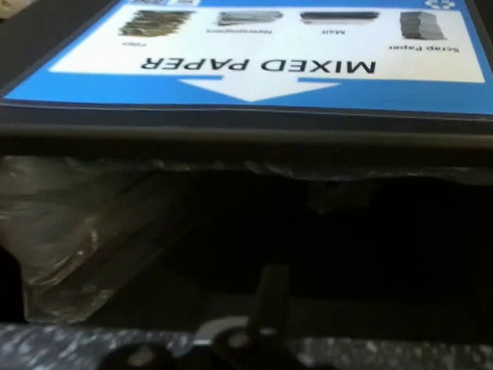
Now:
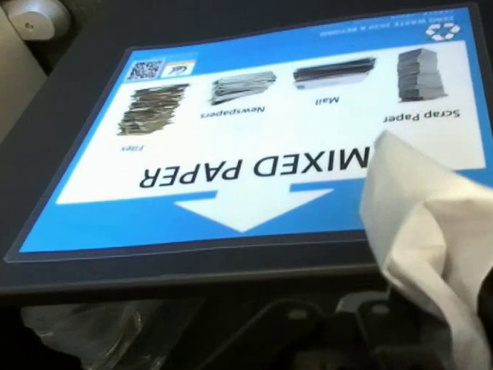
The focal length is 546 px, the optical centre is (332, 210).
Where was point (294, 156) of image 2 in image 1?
[301, 61]
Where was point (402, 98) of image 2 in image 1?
[405, 37]
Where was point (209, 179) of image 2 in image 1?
[215, 68]
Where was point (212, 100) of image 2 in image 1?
[218, 22]
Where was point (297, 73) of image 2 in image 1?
[303, 14]
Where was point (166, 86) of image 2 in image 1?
[171, 10]
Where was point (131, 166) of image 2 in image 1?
[132, 54]
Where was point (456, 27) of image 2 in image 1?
[451, 3]
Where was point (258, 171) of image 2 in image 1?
[265, 67]
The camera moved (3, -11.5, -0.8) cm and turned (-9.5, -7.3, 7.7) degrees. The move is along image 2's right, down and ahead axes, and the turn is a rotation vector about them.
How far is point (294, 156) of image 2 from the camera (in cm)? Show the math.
Same point in image 1: (301, 61)
Lens distortion: small
Without the rotation = (301, 61) rotated by (9.5, 7.3, -7.7) degrees = (344, -40)
Parallax in y = -40 - 156 = -196 px
Pixels from centre = -40 - 210 = -250 px
Depth = (focal length × move down - pixels from centre × move ahead) / parallax = (546 × (-11.5) - (-250) × (-0.8)) / (-196) = (-6279 - 200) / (-196) = -6479 / (-196) = 33.1 cm
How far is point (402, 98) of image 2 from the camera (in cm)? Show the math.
Same point in image 1: (405, 37)
Lens distortion: small
Without the rotation = (405, 37) rotated by (9.5, 7.3, -7.7) degrees = (452, -89)
Parallax in y = -89 - 98 = -187 px
Pixels from centre = -89 - 210 = -299 px
Depth = (focal length × move down - pixels from centre × move ahead) / parallax = (546 × (-11.5) - (-299) × (-0.8)) / (-187) = (-6279 - 239.2) / (-187) = -6518.2 / (-187) = 34.9 cm
